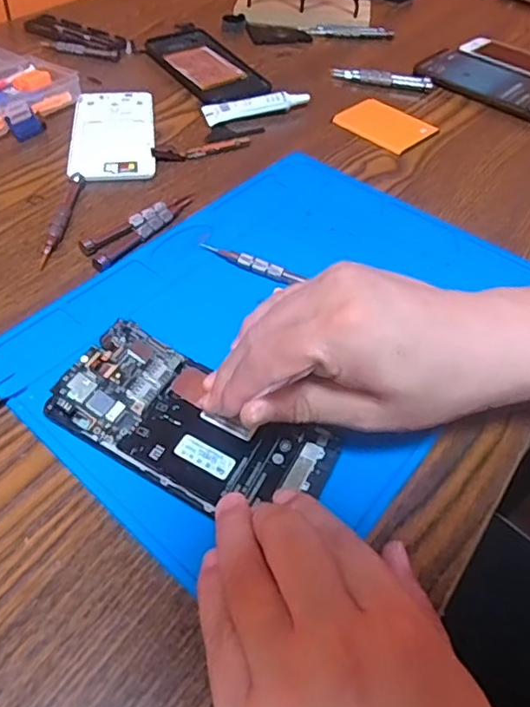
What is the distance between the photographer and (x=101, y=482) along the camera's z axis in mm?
293

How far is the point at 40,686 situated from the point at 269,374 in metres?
0.155

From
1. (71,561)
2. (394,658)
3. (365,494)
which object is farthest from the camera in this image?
(365,494)

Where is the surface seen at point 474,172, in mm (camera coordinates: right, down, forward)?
(184, -160, 505)

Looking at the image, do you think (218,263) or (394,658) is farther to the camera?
(218,263)

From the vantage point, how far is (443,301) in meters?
0.284

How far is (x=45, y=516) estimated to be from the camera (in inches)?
11.10

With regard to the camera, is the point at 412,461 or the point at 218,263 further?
the point at 218,263

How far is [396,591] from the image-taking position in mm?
232

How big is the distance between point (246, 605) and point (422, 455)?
0.438 feet

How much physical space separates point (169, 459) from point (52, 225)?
20.9 cm

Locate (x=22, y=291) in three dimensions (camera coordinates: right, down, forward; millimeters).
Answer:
(-160, -41, 370)

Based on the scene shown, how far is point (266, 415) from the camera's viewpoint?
27.5cm

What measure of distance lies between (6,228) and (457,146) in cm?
40.2

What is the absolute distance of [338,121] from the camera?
21.28 inches

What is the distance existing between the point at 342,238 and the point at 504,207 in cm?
14.6

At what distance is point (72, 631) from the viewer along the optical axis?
0.254 meters

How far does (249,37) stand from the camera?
0.656m

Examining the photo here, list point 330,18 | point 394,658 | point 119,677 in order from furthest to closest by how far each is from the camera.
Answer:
point 330,18 → point 119,677 → point 394,658

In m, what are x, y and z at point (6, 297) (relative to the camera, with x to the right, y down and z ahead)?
(-0.169, -0.036, 0.365)

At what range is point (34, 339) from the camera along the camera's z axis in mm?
344

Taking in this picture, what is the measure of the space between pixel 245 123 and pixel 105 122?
0.131 metres

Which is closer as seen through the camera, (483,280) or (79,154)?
(483,280)
